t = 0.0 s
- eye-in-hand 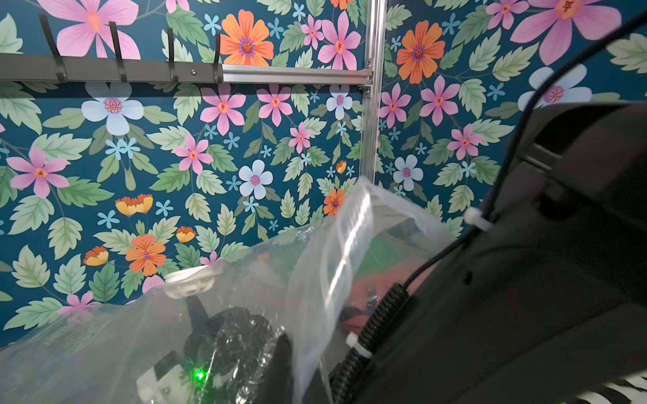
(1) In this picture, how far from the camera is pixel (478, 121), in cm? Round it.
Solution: 54 centimetres.
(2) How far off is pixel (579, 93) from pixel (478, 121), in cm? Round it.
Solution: 14 centimetres.
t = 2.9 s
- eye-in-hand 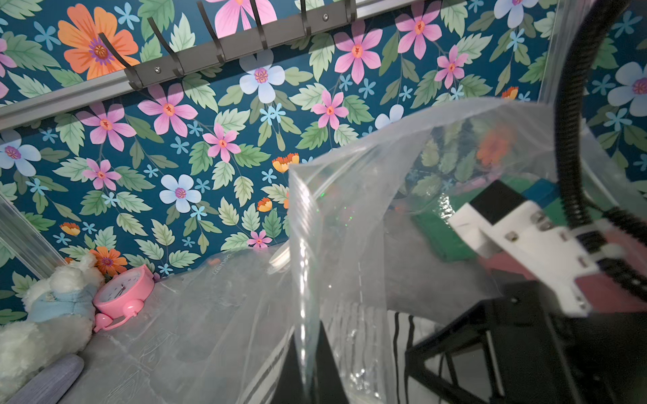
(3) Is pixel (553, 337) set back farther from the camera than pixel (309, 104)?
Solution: Nope.
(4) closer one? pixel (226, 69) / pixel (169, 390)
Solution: Pixel (169, 390).
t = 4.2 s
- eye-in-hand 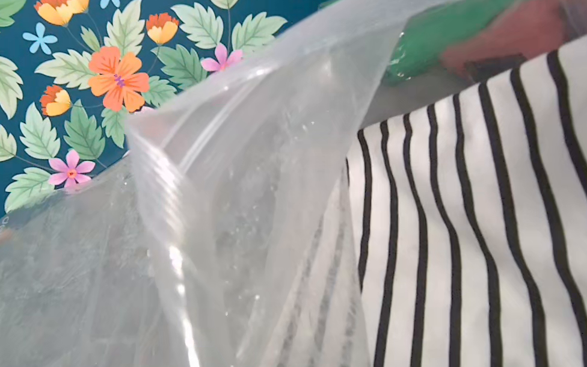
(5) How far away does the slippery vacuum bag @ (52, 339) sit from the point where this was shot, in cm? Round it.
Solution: 33 centimetres.
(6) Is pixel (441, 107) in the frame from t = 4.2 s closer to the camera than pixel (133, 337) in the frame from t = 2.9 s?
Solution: Yep.
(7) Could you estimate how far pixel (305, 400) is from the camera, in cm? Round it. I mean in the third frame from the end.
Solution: 7 centimetres.
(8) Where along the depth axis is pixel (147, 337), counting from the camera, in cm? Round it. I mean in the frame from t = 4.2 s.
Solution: 30 centimetres.
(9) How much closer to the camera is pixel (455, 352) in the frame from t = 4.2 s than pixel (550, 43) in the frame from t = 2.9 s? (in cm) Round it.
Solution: 23 centimetres.
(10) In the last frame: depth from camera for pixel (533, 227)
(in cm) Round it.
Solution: 22 centimetres.
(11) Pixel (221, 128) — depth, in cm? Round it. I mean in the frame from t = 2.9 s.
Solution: 46 centimetres.
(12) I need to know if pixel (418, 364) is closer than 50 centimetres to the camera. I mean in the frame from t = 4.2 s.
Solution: Yep.
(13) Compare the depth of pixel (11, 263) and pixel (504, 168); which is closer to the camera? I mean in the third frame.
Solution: Pixel (504, 168).
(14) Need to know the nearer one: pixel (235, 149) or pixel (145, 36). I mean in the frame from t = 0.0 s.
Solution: Pixel (145, 36).
